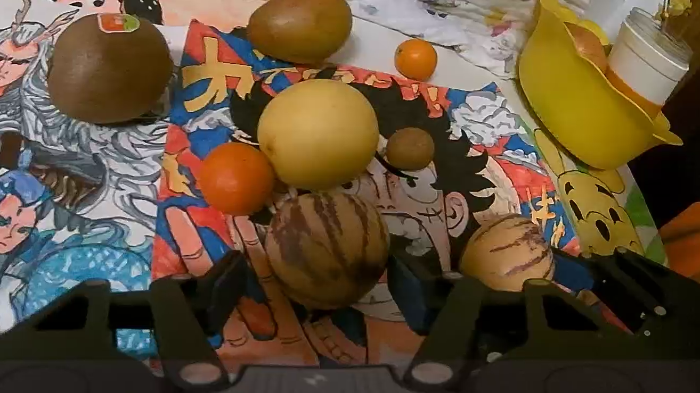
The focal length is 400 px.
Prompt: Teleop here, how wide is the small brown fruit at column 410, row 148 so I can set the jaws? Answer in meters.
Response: 0.030

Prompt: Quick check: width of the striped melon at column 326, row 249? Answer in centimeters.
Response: 4.8

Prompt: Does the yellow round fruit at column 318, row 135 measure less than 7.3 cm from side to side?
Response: yes

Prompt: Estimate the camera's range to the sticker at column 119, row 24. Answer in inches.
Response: 6.3

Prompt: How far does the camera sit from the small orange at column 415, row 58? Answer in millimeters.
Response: 298

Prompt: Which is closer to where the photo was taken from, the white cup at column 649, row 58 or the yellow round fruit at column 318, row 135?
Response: yellow round fruit

